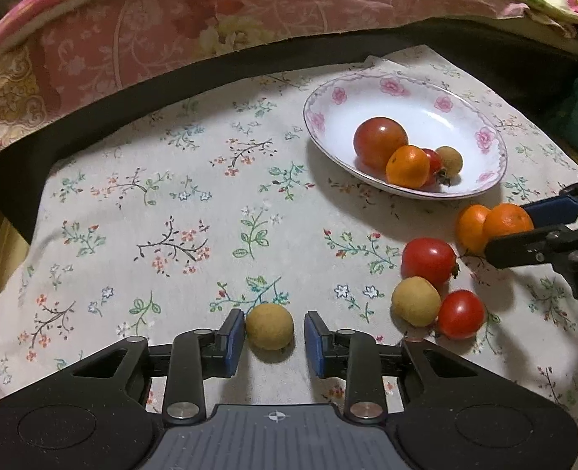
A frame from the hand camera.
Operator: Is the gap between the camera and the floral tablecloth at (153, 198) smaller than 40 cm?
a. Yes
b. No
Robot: a
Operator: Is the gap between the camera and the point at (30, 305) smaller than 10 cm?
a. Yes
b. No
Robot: b
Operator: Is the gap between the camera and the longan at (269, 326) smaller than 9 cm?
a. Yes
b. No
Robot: b
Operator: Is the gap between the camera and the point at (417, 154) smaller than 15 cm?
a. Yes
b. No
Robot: b
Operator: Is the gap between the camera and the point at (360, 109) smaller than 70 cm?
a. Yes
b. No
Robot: a
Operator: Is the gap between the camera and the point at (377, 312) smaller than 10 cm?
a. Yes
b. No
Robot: b
